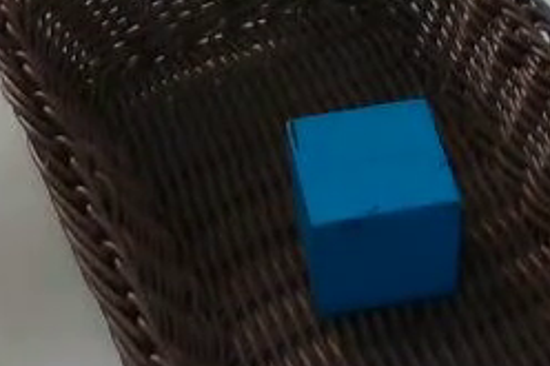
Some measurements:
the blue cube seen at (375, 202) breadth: 55 millimeters
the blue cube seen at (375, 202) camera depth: 441 millimeters
